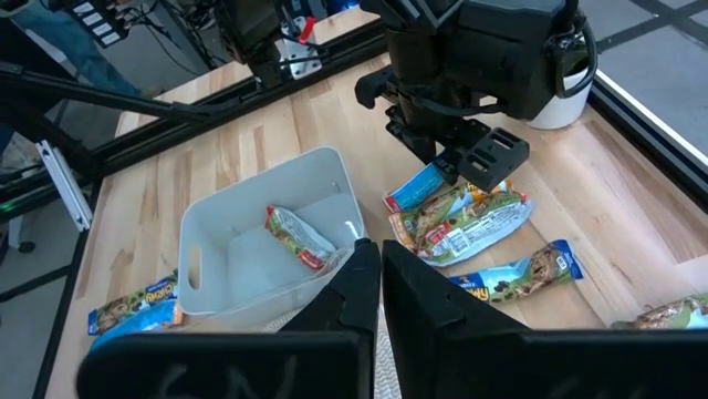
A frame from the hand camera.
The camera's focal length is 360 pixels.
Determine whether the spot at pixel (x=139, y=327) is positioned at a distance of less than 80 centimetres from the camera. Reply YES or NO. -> YES
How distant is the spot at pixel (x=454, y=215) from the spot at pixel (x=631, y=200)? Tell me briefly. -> Approximately 16.6 centimetres.
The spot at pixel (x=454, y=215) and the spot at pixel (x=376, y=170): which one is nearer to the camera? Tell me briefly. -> The spot at pixel (x=454, y=215) is the nearer one.
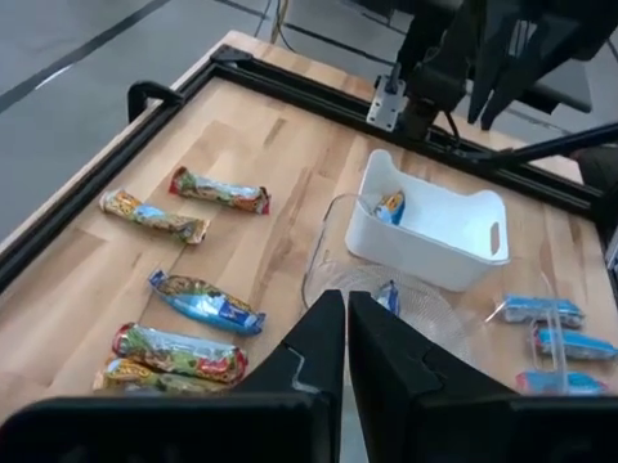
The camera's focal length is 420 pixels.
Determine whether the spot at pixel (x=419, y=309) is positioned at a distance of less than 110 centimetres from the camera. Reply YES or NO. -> YES
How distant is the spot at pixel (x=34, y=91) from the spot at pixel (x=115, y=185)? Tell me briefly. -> Approximately 175.0 centimetres.
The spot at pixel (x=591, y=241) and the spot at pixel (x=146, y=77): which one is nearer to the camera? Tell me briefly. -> The spot at pixel (x=591, y=241) is the nearer one.
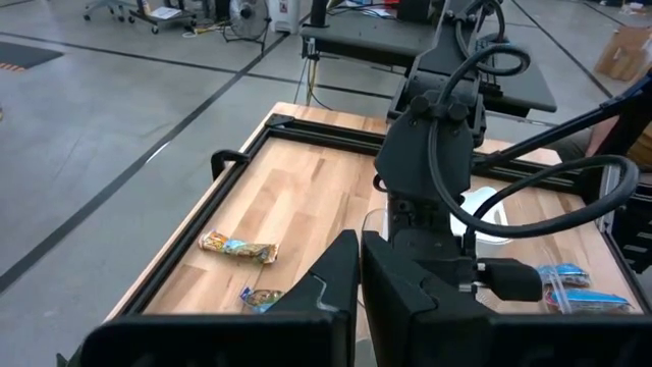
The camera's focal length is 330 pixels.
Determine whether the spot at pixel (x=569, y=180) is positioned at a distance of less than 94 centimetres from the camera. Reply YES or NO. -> YES
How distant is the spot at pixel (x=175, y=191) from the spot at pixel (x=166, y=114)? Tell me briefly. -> Approximately 93.2 centimetres.
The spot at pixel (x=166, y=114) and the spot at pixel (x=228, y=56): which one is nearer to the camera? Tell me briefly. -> The spot at pixel (x=166, y=114) is the nearer one.
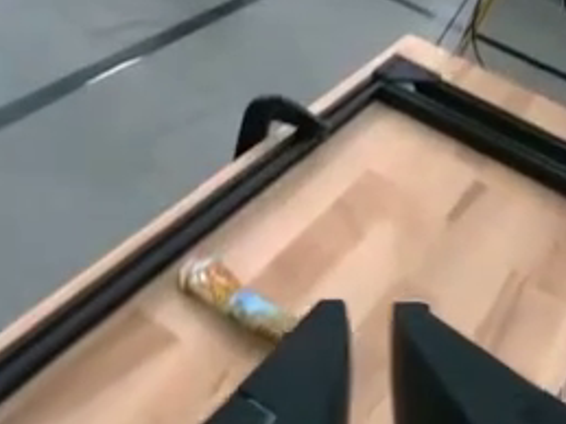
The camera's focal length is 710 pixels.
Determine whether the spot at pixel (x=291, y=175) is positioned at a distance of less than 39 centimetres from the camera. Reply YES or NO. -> NO
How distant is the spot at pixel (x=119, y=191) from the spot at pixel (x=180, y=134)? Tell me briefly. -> Approximately 31.2 centimetres.
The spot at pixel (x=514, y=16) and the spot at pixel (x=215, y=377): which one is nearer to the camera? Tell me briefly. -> The spot at pixel (x=215, y=377) is the nearer one.
